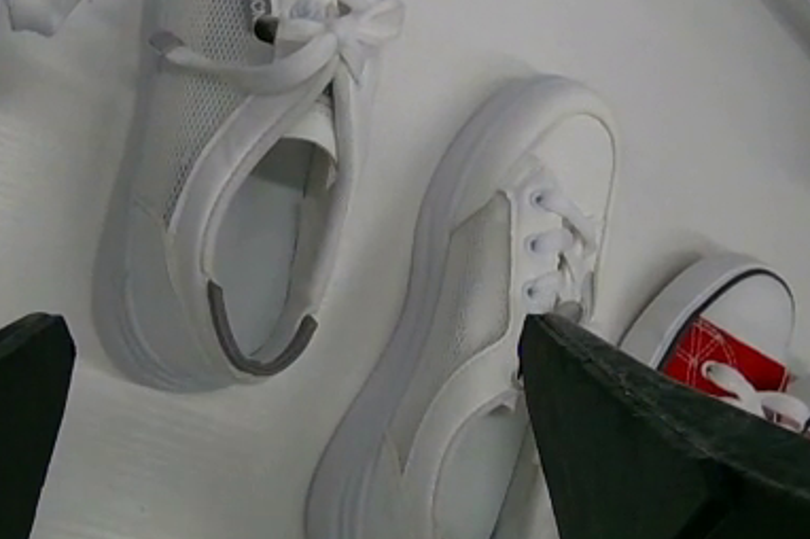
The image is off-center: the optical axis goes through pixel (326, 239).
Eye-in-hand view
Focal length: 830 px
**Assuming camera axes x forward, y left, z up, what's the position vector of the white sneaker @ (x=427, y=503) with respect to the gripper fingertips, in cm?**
(14.1, -4.1, -7.7)

